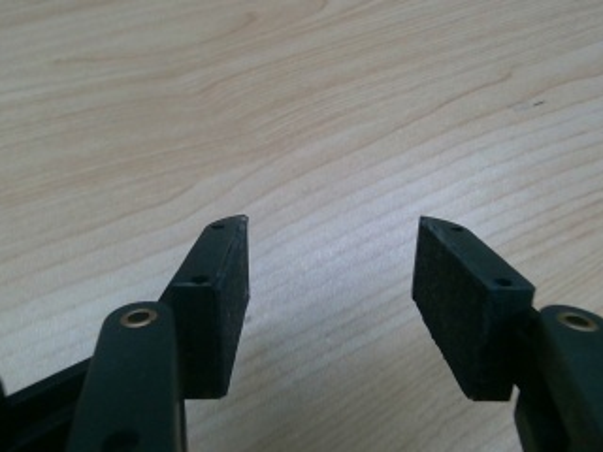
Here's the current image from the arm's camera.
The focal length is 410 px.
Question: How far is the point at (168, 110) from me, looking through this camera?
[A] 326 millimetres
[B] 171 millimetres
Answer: [B] 171 millimetres

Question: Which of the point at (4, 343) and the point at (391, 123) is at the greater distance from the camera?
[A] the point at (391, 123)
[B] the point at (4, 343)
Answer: [A] the point at (391, 123)

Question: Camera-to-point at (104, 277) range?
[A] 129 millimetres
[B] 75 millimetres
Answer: [A] 129 millimetres

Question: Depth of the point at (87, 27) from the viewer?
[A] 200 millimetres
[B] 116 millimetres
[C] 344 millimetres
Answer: [A] 200 millimetres

